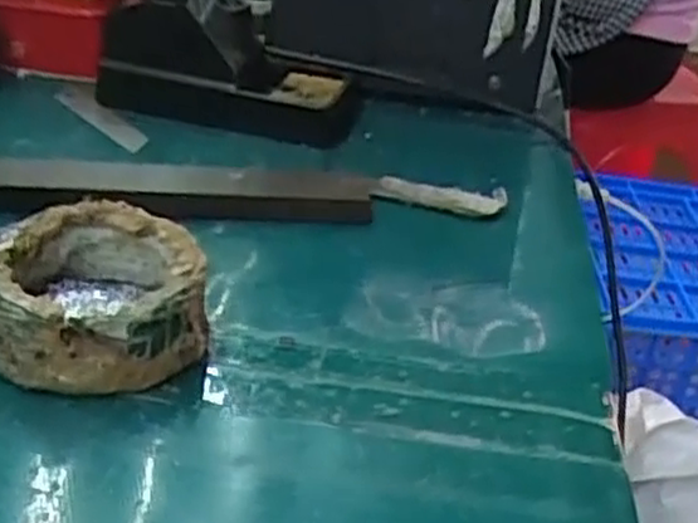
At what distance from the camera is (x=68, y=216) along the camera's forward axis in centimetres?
38.1

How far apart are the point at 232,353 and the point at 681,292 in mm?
823

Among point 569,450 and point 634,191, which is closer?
point 569,450

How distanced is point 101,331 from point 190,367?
4.2 cm

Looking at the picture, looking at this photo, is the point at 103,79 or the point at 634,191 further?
the point at 634,191

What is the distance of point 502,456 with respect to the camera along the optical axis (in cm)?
33.9

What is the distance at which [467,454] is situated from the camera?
13.31 inches

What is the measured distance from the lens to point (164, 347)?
1.142 ft

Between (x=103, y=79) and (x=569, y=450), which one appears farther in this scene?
(x=103, y=79)

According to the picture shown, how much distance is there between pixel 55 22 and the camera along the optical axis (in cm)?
55.8

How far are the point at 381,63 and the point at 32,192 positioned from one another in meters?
0.237

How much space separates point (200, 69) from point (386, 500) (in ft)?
1.047

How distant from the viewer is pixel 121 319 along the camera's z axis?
333mm

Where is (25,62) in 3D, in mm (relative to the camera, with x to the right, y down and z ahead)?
(-203, -125, 579)

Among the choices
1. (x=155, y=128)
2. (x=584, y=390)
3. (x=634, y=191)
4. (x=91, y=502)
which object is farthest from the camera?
(x=634, y=191)

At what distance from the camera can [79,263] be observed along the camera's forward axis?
1.319 ft

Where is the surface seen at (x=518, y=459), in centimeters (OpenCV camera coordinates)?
(6.2, 7.3, 33.9)

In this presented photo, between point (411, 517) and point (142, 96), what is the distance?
341mm

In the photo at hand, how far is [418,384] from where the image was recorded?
37.2cm

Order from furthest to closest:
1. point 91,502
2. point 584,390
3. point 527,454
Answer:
point 584,390 → point 527,454 → point 91,502

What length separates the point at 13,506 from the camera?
0.300 meters

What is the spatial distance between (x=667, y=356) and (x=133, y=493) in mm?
829

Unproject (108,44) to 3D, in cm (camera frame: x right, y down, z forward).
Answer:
(-14.5, -13.1, 55.9)
